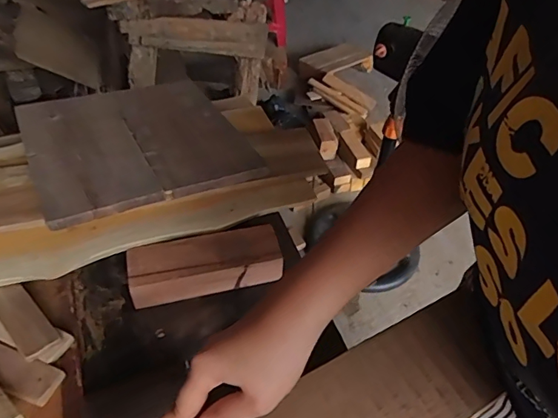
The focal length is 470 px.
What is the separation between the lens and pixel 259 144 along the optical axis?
2.313 feet

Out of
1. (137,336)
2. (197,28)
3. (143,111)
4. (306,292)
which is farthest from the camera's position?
(197,28)

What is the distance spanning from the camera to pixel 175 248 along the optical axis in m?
0.588

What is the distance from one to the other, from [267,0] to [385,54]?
170.5 centimetres

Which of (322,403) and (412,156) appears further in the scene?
(322,403)

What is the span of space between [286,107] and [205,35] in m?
0.802

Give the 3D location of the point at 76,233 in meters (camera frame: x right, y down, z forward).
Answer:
(-0.237, 0.028, 0.574)

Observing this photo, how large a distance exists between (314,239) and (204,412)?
1.334 metres

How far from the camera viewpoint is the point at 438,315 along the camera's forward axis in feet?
1.811

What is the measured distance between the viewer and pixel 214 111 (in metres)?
0.756

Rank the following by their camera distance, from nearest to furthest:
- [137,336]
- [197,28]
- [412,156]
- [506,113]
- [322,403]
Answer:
[506,113], [412,156], [322,403], [137,336], [197,28]

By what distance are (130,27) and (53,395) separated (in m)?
1.319

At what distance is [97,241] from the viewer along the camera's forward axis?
57.7cm

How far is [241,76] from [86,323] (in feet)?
4.575

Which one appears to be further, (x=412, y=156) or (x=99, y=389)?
(x=99, y=389)

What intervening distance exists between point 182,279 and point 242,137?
0.251m

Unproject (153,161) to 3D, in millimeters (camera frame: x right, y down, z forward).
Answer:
(-161, -62, 625)

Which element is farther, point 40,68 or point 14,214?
point 40,68

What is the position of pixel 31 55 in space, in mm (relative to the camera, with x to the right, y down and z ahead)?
(-793, -495, 1577)

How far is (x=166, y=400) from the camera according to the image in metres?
0.483

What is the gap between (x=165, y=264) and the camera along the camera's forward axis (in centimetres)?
56.9

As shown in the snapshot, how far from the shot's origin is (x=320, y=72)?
2380 millimetres

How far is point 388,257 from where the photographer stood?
37.0 centimetres
